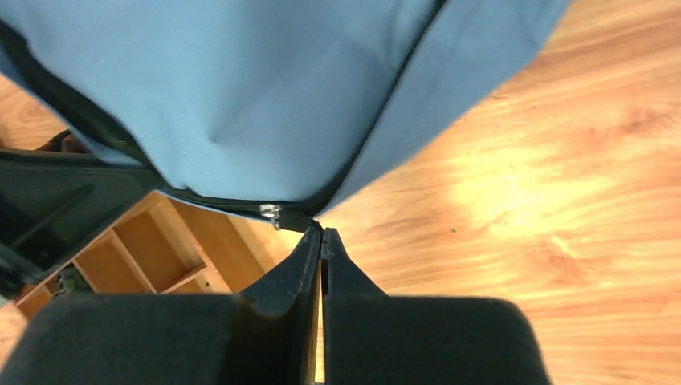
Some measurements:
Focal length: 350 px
Prompt: Tell me how far into the scene the bag at [266, 89] sits, measured from the camera. In cm, please. No need to be exact. Return JSON.
Response: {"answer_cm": 16}

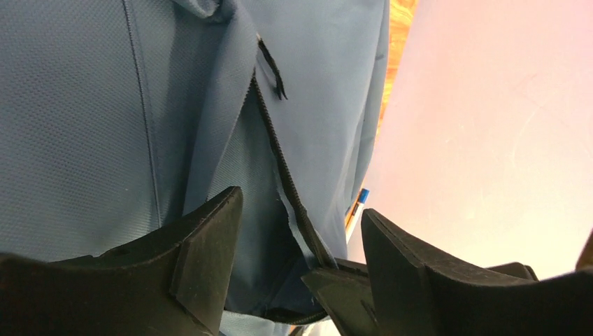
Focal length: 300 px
Prompt: Tell me how far into the scene the bag at [84, 105] sits, measured from the camera. In cm, please. No need to be exact. Return JSON.
Response: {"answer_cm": 10}

